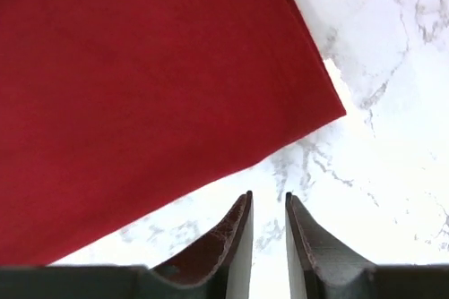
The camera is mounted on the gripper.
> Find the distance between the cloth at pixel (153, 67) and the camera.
Around 16.8 cm.
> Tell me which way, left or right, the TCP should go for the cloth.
Left.
